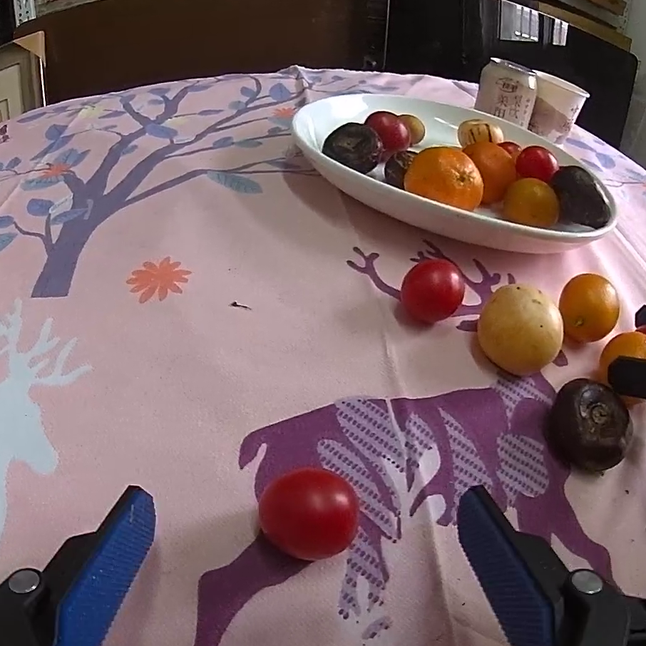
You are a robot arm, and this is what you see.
Q: Which is horizontally closer to the left edge of the image, the yellow fruit at [518, 328] or the red tomato at [309, 511]?
A: the red tomato
Q: If the image were rotated 180 degrees, which side of the yellow fruit at [518, 328] would the red tomato at [309, 511] be on, right or left?
A: right
